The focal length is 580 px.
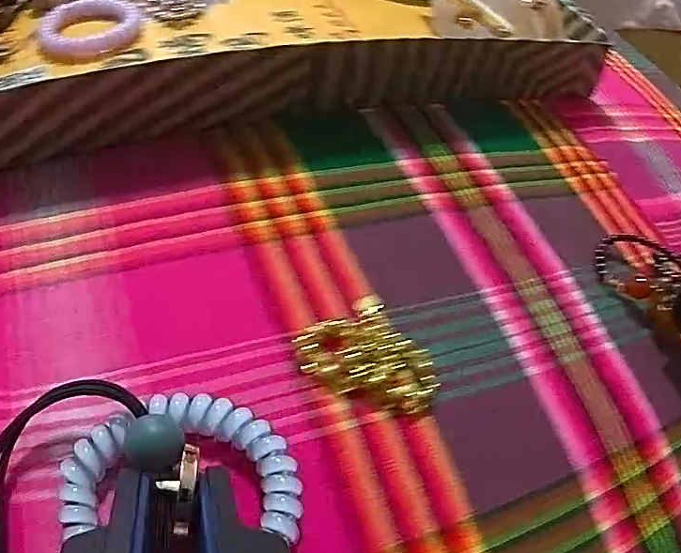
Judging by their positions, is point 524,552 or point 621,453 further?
point 621,453

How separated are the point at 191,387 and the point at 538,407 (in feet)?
0.319

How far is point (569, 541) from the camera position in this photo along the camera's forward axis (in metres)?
0.132

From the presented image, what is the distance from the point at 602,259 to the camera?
0.670 feet

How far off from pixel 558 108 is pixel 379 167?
126 millimetres

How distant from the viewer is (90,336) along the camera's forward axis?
0.143 metres

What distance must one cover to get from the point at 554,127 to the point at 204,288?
189 millimetres

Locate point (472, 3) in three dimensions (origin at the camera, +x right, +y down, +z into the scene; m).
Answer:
(0.077, -0.141, 0.276)

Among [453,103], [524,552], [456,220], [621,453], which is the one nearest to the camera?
[524,552]

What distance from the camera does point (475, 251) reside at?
0.628 ft

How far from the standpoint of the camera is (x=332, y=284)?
6.71 inches

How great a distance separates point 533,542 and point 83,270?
146 mm

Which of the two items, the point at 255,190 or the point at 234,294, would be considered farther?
the point at 255,190

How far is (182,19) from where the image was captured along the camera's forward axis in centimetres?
25.7

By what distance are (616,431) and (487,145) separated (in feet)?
0.415

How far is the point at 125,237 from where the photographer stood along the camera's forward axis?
0.168 m

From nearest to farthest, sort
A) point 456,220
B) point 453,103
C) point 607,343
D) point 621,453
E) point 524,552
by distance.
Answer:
point 524,552 → point 621,453 → point 607,343 → point 456,220 → point 453,103

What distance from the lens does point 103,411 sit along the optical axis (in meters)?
0.130

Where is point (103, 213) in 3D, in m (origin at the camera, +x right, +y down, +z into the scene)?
(-0.075, -0.021, 0.173)

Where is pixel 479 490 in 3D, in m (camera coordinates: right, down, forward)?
(0.037, 0.052, 0.137)

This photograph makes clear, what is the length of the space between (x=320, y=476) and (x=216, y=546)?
50 millimetres

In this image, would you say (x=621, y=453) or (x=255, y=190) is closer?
(x=621, y=453)

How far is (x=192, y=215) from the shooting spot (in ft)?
0.586
